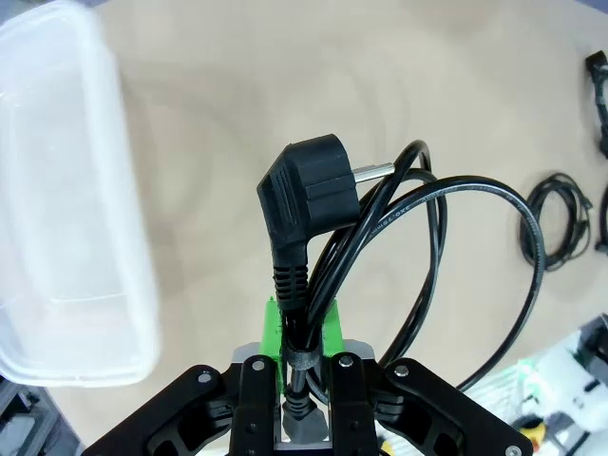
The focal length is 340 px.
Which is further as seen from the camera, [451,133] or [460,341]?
[460,341]

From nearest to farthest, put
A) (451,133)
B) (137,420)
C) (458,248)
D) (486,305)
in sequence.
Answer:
1. (137,420)
2. (451,133)
3. (458,248)
4. (486,305)

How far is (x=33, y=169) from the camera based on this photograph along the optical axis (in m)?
0.29

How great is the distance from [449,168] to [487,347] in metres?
0.29

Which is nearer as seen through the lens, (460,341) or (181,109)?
(181,109)

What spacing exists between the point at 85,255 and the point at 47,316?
0.12 m

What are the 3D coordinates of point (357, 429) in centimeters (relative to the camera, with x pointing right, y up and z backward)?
(1.4, -5.2, -8.1)

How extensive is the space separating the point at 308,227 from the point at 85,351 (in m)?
0.40

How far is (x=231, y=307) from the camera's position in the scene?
14.87 inches

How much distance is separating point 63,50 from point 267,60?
0.698ft

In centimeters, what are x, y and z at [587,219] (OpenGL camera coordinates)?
(47.6, 2.5, -43.7)

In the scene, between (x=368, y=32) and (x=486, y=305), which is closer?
(x=368, y=32)

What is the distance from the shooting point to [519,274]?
43.5 cm

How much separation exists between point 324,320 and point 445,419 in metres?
0.07

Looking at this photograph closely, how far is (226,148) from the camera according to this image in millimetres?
335

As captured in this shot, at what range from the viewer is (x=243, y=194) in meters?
0.35

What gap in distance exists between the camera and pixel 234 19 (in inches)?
11.83

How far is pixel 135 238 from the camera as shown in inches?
13.13

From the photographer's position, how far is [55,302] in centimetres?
33.6

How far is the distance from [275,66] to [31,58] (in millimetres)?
257

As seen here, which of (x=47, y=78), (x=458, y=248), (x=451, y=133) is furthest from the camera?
(x=458, y=248)

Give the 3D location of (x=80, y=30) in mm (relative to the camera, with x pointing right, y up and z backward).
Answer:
(-168, 154, -188)

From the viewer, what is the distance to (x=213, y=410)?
10.0 centimetres
